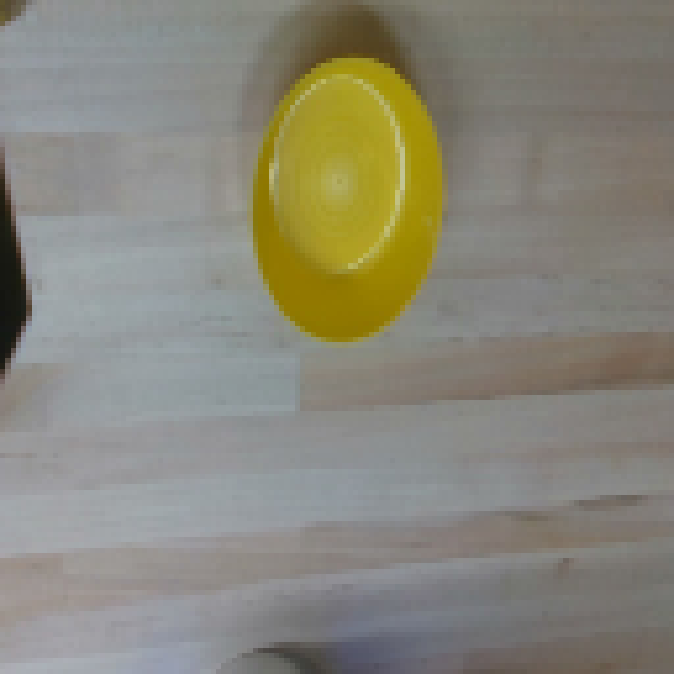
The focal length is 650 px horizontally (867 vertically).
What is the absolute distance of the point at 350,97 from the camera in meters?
0.39

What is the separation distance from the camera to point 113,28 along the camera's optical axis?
0.35 meters

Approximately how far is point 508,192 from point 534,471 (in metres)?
0.17

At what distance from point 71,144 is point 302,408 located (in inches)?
7.57

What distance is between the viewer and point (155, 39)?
0.36 meters

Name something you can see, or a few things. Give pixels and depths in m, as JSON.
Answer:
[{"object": "yellow bowl", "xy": [350, 197], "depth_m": 0.410}]

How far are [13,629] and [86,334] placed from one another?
184 millimetres

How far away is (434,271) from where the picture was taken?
0.44m

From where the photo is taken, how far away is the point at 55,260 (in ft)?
1.27

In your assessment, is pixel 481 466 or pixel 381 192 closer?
pixel 381 192

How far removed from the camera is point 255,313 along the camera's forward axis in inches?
16.69

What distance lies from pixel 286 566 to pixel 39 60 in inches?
12.01

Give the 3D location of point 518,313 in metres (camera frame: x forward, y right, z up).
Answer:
(0.465, 0.129, 0.012)

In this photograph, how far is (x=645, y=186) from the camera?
45.2cm

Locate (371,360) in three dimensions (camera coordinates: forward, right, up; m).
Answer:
(0.454, 0.023, -0.013)

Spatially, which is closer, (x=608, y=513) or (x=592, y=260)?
(x=592, y=260)

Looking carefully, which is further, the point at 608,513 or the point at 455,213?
the point at 608,513

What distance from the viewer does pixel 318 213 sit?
1.340 feet
